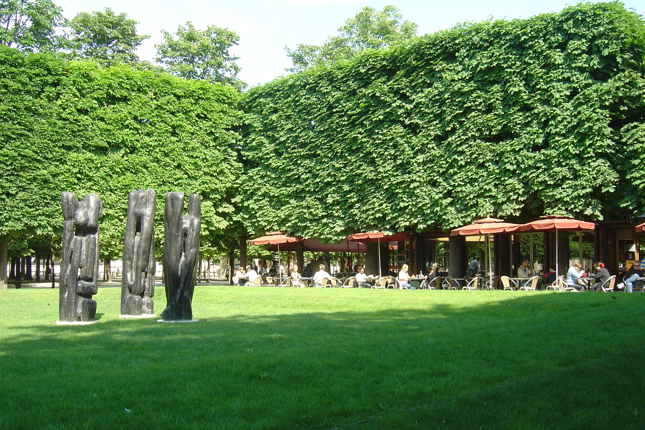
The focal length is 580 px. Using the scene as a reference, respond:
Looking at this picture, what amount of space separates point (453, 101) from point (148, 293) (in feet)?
45.9

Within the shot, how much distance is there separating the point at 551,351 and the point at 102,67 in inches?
1131

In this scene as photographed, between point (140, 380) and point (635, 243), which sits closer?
point (140, 380)

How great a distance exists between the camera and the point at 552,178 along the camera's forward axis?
63.4ft

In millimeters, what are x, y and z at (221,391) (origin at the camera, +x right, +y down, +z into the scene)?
(-888, 1556, 5121)

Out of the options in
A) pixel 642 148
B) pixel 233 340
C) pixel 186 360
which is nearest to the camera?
pixel 186 360

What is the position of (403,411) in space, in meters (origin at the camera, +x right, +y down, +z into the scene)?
(0.64, 1.55, 4.61)

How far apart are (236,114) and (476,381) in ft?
81.3

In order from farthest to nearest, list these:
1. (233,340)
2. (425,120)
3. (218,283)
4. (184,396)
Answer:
(218,283)
(425,120)
(233,340)
(184,396)

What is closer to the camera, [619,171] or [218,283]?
[619,171]

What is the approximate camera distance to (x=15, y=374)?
19.2 ft

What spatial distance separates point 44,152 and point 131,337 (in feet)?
61.2

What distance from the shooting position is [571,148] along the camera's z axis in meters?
18.8

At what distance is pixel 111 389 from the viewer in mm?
5102

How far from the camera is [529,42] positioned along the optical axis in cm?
2020

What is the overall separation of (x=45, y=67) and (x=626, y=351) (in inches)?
999

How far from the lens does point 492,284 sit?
20.4 m

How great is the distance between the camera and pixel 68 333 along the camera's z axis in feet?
30.7

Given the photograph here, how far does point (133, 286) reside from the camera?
12039mm

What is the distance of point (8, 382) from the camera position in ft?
17.8

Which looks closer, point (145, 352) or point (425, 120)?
point (145, 352)

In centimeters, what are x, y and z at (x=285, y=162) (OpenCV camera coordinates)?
(-169, -242, 2662)

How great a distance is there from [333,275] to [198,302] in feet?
46.2
